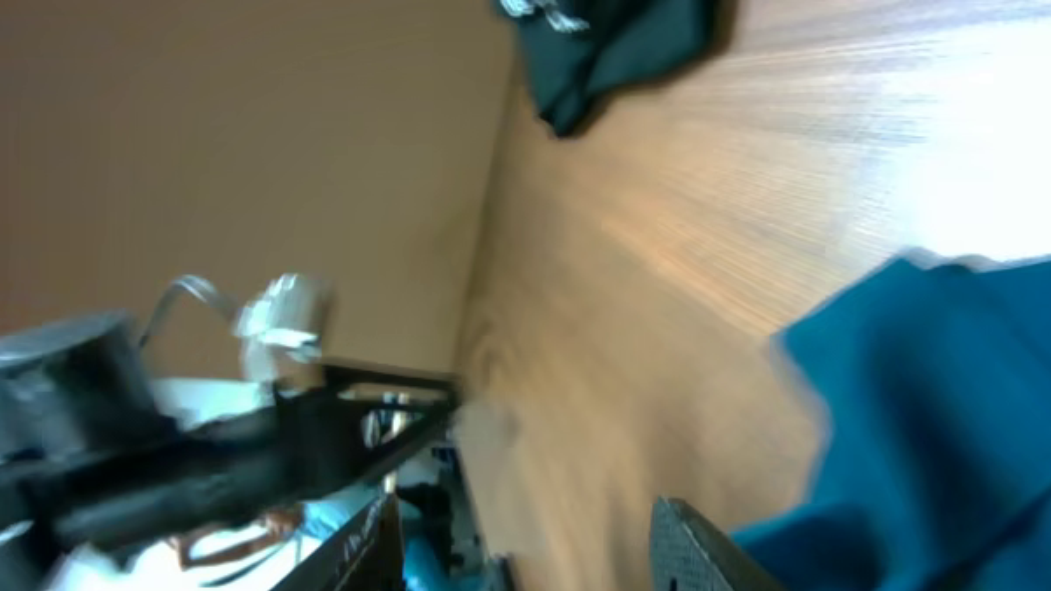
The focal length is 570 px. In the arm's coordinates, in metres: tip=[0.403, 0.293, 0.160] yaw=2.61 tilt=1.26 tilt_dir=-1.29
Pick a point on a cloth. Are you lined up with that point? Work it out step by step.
Cloth: at (939, 535)
Going straight down, the gripper lands at: (949, 510)
Offset right in the picture ≈ -0.003 m
Offset up in the picture ≈ -0.006 m
Picture right, in the arm's axes = (cos(yaw), sin(yaw)) = (cos(2.61), sin(2.61)) = (-0.862, 0.507)
Picture up, in the arm's axes = (-sin(yaw), cos(yaw)) = (-0.507, -0.862)
Move = offset right × picture right + offset up × picture up = -0.003 × (-0.862, 0.507) + (-0.006) × (-0.507, -0.862) = (0.006, 0.004) m
Target = tip + move = (0.403, 0.293) + (0.006, 0.004) = (0.409, 0.297) m
Distance to move = √(0.006² + 0.004²) = 0.007 m
Lined up (within 0.02 m)? 0.007 < 0.02, so yes
